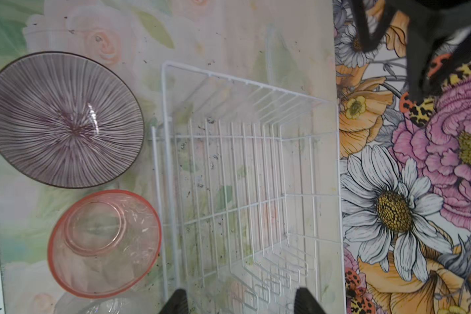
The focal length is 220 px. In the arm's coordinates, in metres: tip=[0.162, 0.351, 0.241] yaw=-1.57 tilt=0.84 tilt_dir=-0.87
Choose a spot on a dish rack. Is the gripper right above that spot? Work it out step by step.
Dish rack: pixel (246, 147)
Going straight down, the gripper lands at: (115, 224)
Gap right in the picture ≈ 0.214 m
Gap up in the picture ≈ 0.105 m
Picture right, in the arm's axes = (cos(yaw), sin(yaw)) = (cos(-1.57), sin(-1.57)) = (0.001, -1.000)
Picture up, in the arm's axes = (-sin(yaw), cos(yaw)) = (1.000, 0.001)
Move = gap right * picture right + gap up * picture up = 0.214 * (0.001, -1.000) + 0.105 * (1.000, 0.001) = (0.105, -0.214) m
Goal = tip + move = (0.162, 0.351) + (0.105, -0.214) = (0.267, 0.137) m
Distance to move = sqrt(0.105^2 + (-0.214)^2) = 0.238 m
Lined up (within 0.02 m)? 0.238 >= 0.02, so no
